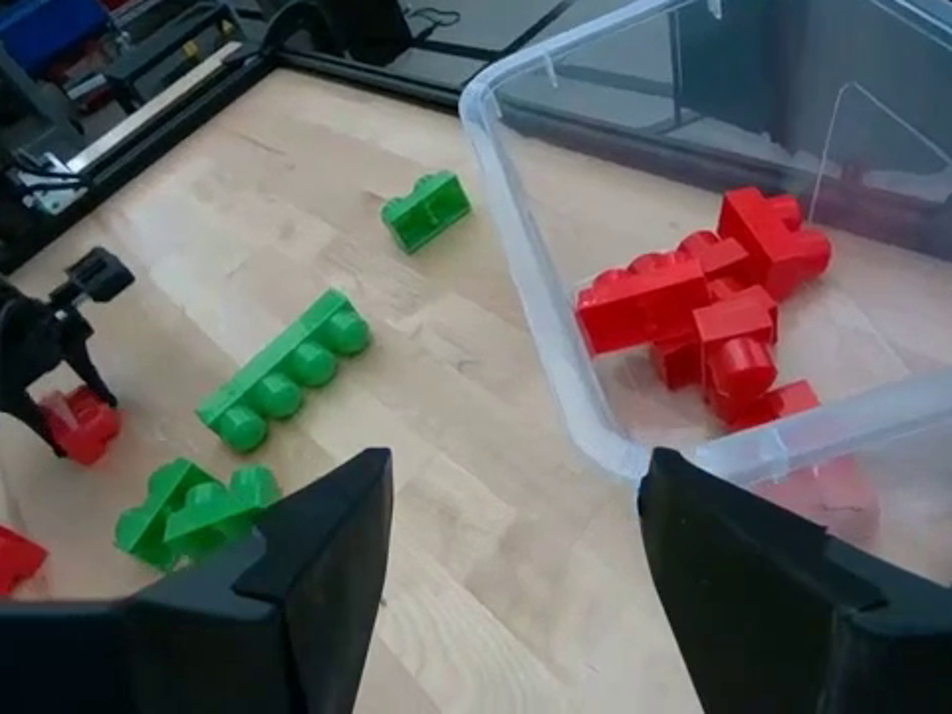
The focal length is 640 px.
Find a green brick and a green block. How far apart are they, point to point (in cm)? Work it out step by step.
Green brick: at (223, 508), depth ≈ 36.6 cm
Green block: at (421, 215), depth ≈ 49.3 cm
Gap in the image plane ≈ 22.4 cm
Depth gap = 49.3 - 36.6 = 12.7 cm
Distance = sqrt(gap in the image plane^2 + depth gap^2) = sqrt(22.4^2 + 12.7^2) = 25.7 cm
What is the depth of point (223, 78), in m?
0.817
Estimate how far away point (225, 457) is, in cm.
43.7
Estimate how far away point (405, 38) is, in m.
2.782
